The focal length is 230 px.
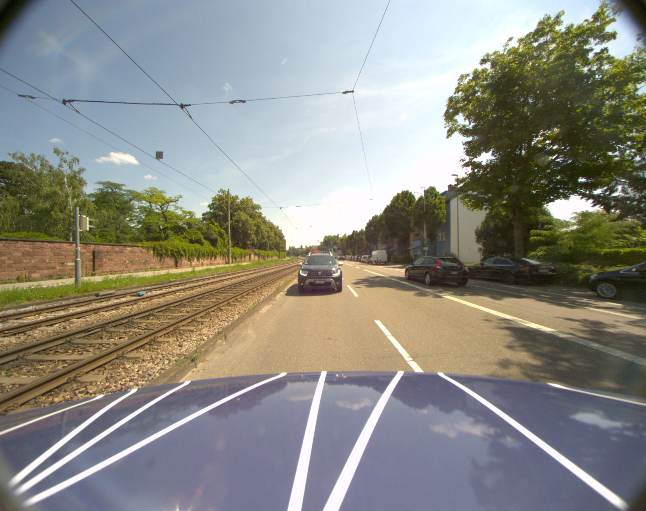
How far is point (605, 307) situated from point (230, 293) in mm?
13617

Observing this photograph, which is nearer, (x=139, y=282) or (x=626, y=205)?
(x=139, y=282)

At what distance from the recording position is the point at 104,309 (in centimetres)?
743

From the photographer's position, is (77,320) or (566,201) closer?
(77,320)

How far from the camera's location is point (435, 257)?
31228 millimetres

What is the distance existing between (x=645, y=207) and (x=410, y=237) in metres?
28.1

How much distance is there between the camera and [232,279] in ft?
50.1

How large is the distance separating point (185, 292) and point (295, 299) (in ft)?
17.6

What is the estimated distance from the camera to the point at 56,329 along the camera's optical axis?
17.4ft

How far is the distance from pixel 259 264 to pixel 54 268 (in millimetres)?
20065

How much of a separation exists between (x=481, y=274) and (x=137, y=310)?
1223cm

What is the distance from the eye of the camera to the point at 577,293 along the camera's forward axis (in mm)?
9792

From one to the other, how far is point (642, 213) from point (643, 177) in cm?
388

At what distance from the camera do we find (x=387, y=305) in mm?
7260

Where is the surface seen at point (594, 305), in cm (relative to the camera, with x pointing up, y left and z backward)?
(-156, -894, -751)

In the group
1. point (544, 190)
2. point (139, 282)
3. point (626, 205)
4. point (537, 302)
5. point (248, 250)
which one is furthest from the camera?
point (248, 250)

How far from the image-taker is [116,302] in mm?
8504

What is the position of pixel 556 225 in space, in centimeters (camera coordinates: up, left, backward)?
(236, -1695, -1659)

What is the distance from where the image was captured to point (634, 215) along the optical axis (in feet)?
75.2

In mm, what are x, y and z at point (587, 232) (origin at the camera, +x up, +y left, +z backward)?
(1701, -17291, -14892)

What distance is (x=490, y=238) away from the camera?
2106cm

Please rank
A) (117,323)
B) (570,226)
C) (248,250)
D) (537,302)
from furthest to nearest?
(248,250) > (570,226) > (537,302) > (117,323)

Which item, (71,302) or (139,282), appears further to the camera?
(139,282)
